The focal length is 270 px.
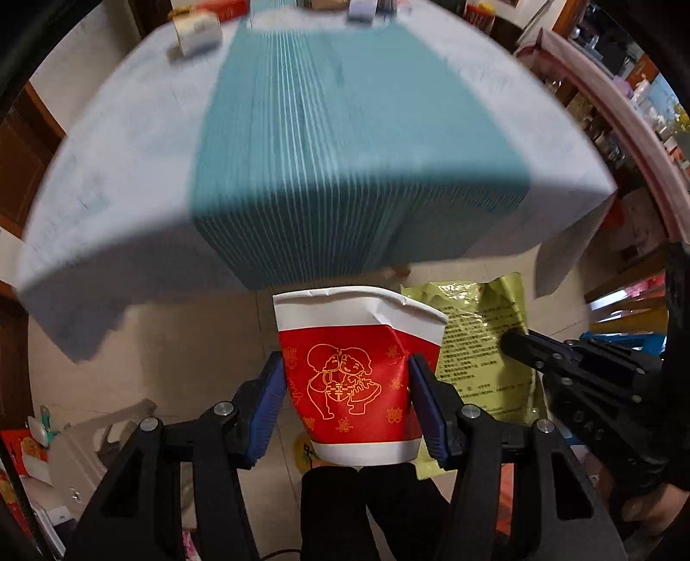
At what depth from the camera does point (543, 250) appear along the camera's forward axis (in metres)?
0.32

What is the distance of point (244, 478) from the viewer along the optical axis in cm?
61.8

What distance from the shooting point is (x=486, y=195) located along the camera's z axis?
16.0cm

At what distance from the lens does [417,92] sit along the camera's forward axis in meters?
0.16

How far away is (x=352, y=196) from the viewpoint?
0.465 feet

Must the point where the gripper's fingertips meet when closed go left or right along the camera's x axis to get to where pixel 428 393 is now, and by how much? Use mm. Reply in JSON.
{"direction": "right", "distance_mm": 31}

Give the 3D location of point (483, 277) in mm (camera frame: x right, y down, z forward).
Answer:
(476, -50, 816)

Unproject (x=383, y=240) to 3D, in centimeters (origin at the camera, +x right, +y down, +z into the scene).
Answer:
(3.0, -4.0, 19.9)

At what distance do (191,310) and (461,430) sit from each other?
845mm

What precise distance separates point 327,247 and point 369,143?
8.2 cm

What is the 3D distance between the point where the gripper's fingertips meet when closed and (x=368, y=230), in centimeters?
9.3

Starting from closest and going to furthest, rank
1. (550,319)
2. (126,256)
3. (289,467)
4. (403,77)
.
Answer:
(126,256), (403,77), (289,467), (550,319)

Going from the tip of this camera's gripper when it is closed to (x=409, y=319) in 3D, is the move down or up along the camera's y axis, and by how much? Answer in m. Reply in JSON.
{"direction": "up", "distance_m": 0.023}

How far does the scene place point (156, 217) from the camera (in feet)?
0.39

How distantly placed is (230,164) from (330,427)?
0.473 ft

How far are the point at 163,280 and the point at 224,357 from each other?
24.12 inches

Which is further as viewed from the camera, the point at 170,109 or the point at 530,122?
the point at 530,122

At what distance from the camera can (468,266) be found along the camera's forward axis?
822 millimetres

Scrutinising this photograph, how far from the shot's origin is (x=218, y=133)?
135 mm

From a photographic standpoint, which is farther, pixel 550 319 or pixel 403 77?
pixel 550 319

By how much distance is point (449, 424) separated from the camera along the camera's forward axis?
0.232 ft

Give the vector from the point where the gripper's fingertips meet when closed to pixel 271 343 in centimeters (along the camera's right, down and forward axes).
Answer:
(-20.8, 11.3, 60.2)

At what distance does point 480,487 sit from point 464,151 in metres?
0.17

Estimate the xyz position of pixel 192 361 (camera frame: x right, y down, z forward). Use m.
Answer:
(-0.462, 0.212, 0.700)

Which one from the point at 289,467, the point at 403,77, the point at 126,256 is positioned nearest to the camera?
the point at 126,256

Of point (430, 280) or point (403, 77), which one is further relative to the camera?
point (430, 280)

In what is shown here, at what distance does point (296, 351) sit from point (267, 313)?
0.68 metres
